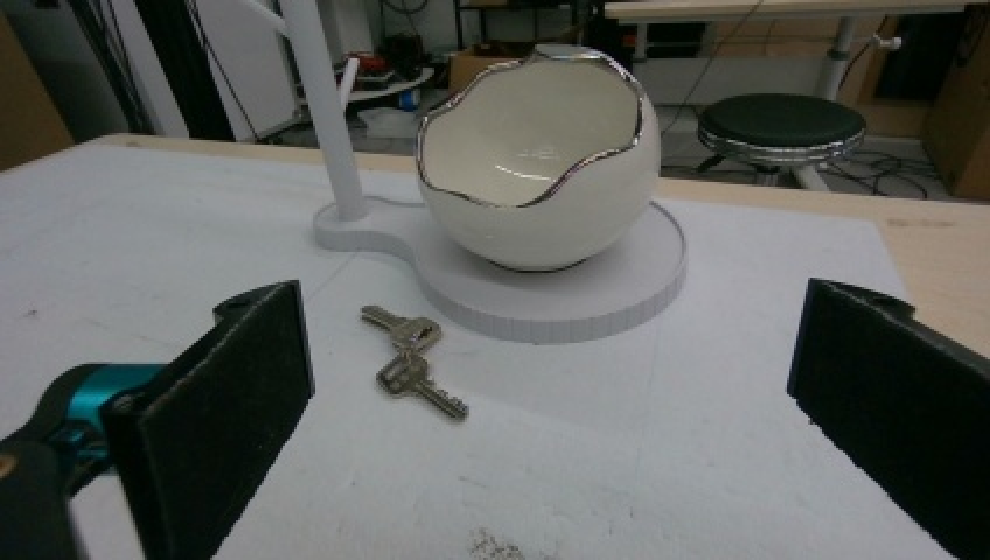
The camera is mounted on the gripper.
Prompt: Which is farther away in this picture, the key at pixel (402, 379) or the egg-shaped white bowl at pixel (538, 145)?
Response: The egg-shaped white bowl sits farther back.

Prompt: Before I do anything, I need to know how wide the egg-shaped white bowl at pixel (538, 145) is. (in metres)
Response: I'd put it at 0.123 metres.

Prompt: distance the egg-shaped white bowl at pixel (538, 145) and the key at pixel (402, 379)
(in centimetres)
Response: Roughly 17.7 centimetres.

